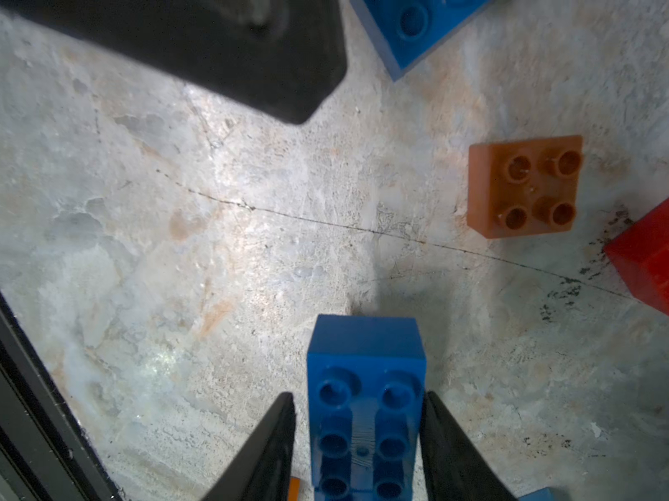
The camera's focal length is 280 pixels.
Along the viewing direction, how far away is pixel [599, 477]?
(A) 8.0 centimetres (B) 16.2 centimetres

(B) 16.2 centimetres

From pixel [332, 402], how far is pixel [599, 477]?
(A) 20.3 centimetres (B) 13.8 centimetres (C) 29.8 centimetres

(A) 20.3 centimetres

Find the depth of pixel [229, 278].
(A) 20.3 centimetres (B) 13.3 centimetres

(B) 13.3 centimetres

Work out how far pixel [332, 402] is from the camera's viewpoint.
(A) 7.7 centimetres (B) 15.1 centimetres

(A) 7.7 centimetres

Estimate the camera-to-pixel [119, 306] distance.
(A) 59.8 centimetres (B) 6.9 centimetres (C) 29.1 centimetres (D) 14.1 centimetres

(D) 14.1 centimetres

